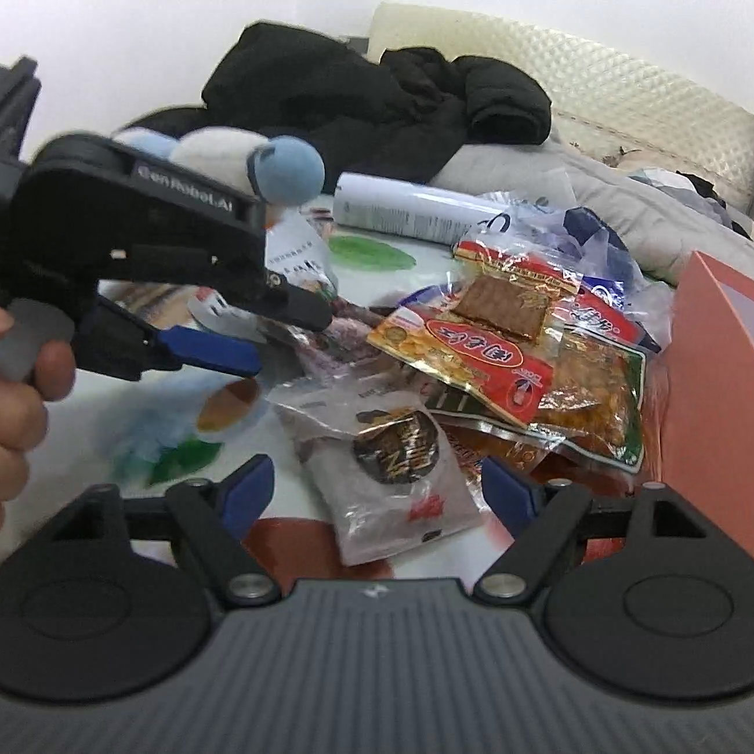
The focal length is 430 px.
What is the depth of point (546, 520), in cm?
7.4
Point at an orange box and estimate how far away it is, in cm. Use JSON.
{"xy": [733, 446], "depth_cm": 12.5}
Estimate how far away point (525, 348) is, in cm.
23.8
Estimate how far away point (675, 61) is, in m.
1.123
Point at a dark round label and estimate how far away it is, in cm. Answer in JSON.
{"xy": [398, 449], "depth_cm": 19.2}
